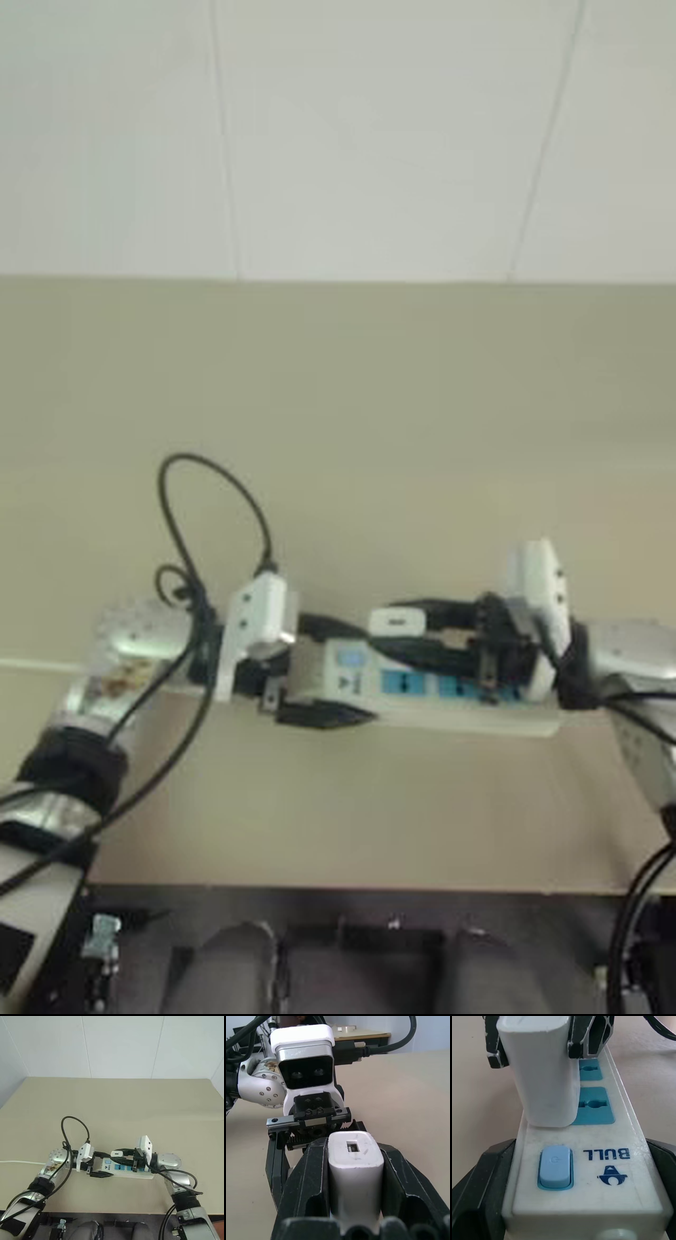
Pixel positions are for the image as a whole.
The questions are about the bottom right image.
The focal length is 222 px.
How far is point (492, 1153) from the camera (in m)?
0.08
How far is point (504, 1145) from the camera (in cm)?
9.2
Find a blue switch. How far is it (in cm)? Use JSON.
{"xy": [555, 1167], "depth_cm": 8.0}
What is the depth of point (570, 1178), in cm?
7.9
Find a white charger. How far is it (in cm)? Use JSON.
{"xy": [543, 1067], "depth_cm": 7.4}
